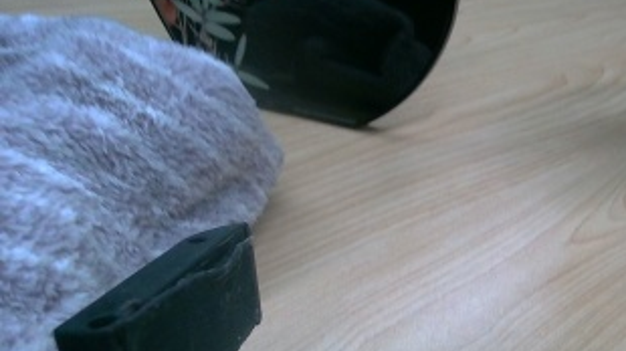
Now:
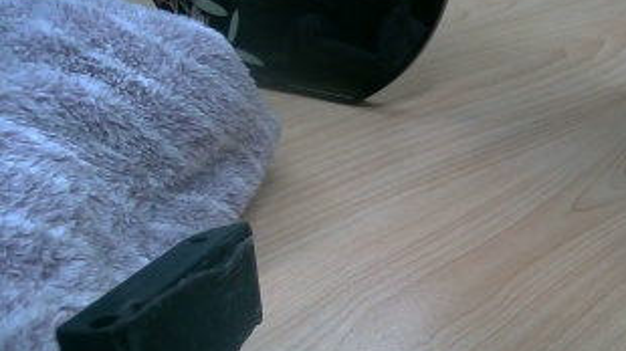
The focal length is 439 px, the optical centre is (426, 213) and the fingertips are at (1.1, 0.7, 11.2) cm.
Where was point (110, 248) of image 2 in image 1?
[112, 277]
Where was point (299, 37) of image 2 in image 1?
[305, 60]
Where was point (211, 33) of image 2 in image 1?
[219, 66]
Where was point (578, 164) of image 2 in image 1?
[577, 194]
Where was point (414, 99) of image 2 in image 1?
[417, 125]
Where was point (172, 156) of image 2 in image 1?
[177, 186]
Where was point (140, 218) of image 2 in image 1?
[142, 247]
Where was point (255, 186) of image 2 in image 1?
[257, 213]
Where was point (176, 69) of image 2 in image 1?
[184, 101]
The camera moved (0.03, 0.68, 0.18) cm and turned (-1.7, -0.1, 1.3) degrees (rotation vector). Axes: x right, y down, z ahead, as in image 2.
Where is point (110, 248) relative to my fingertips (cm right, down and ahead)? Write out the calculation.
In image 1: (112, 277)
Lens distortion: small
Corrected for the turn = (112, 277) rotated by (1.7, 0.1, -1.3) degrees = (116, 271)
Shift in y = 271 − 248 = 23 px
Pixels from centre = 271 − 213 = 58 px
Depth = (focal length × move down − pixels from centre × move ahead) ÷ shift = (439 × 0.68 − 58 × 0.18) ÷ 23 = (298.52 − 10.44) ÷ 23 = 288.08 ÷ 23 = 12.5 cm
Right of the camera = (x − centre x) × depth ÷ focal length = (110 − 426) × 12.5 ÷ 439 = -9.0 cm
Down from the camera = (y − centre y) × depth ÷ focal length = (248 − 213) × 12.5 ÷ 439 = 1.0 cm
Offset = (right, down, depth) − fingertips = (-9.0, 1.0, 12.5) − (1.1, 0.7, 11.2) = (-10.1, 0.3, 1.3) cm
Is that point where the fingertips would close? no
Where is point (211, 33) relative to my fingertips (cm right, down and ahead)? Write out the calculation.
In image 1: (219, 66)
Lens distortion: small
Corrected for the turn = (219, 66) rotated by (1.7, 0.1, -1.3) degrees = (214, 56)
Shift in y = 56 − 33 = 23 px
Pixels from centre = 56 − 213 = -157 px
Depth = (focal length × move down − pixels from centre × move ahead) ÷ shift = (439 × 0.68 − (-157) × 0.18) ÷ 23 = (298.52 − (-28.26)) ÷ 23 = 326.78 ÷ 23 = 14.2 cm
Right of the camera = (x − centre x) × depth ÷ focal length = (211 − 426) × 14.2 ÷ 439 = -7.0 cm
Down from the camera = (y − centre y) × depth ÷ focal length = (33 − 213) × 14.2 ÷ 439 = -5.8 cm
Offset = (right, down, depth) − fingertips = (-7.0, -5.8, 14.2) − (1.1, 0.7, 11.2) = (-8.1, -6.5, 3.0) cm
Is that point where the fingertips would close? no
